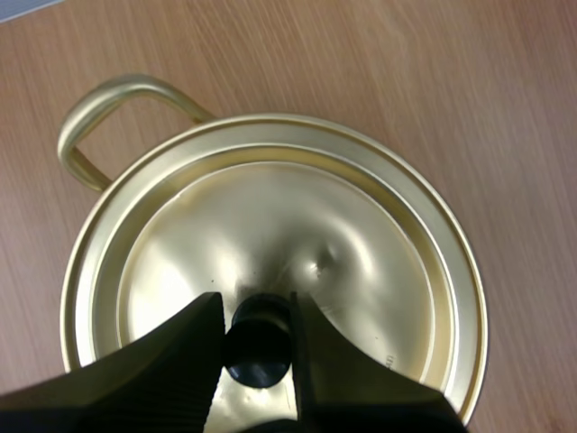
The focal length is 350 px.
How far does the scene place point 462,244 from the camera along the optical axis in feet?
0.444

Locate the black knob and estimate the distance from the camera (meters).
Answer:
[258,349], 0.114 meters

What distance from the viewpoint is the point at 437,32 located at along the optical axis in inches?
7.89

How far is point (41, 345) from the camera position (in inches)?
8.98

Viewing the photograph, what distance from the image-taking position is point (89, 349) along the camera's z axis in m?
0.144

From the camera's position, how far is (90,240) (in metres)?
0.144

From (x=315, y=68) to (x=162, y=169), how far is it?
114 mm

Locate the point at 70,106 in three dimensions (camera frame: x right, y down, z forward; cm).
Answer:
(-14.1, -6.9, 21.8)

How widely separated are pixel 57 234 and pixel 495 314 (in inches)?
10.83

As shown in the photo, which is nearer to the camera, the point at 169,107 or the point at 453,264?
the point at 453,264

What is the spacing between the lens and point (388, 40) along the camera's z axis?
0.665ft

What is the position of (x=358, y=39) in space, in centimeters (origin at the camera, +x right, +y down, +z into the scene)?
(3.7, -10.3, 20.4)

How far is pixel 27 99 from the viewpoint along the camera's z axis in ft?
0.723

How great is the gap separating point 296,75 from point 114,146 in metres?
0.121

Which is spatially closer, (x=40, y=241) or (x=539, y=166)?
(x=539, y=166)

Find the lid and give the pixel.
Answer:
[297, 225]

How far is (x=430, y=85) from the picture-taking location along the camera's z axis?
202 mm

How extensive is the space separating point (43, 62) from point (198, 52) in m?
0.100
